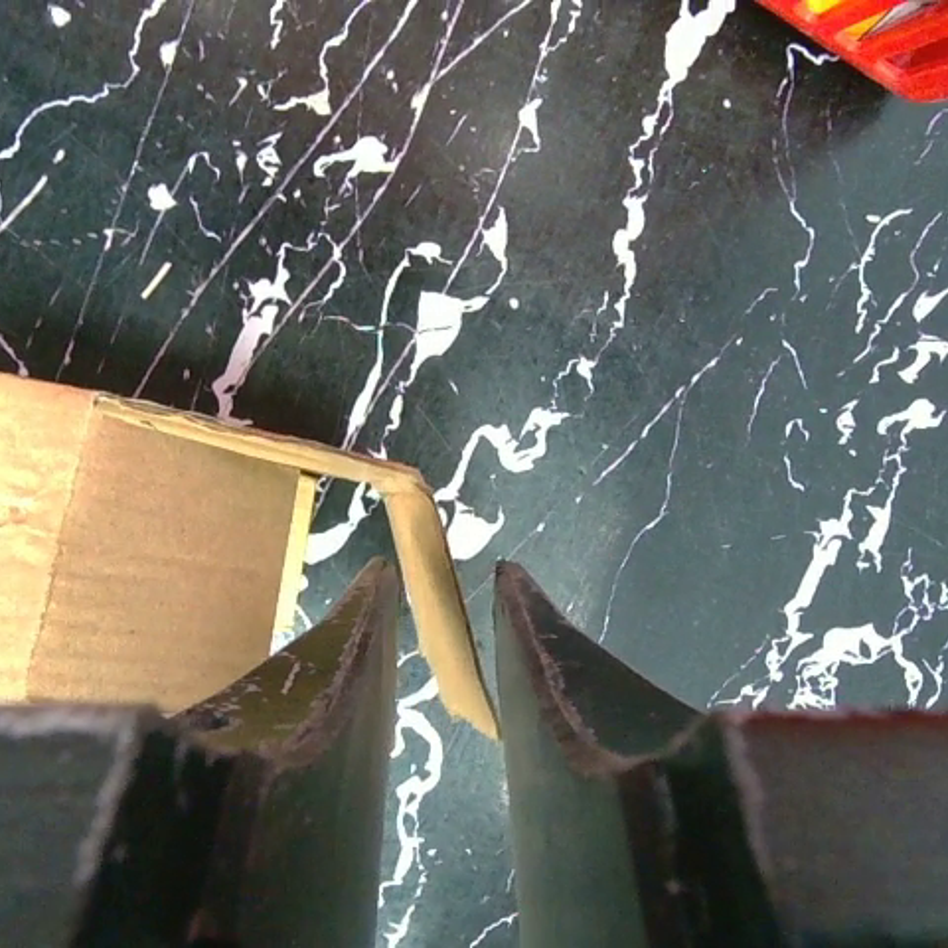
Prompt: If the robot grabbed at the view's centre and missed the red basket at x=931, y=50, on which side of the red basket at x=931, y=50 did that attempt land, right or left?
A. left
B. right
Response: A

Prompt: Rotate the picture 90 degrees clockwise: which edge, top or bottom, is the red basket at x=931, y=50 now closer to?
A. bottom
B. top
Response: A

